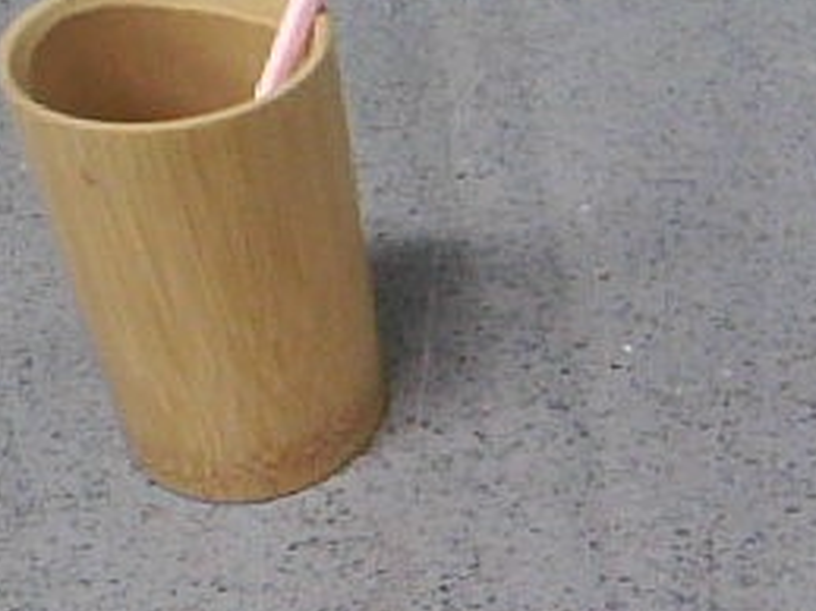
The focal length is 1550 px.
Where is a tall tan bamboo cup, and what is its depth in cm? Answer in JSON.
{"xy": [203, 206], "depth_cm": 36.5}
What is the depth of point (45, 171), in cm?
37.5
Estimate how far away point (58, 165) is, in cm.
36.6
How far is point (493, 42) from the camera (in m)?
0.617
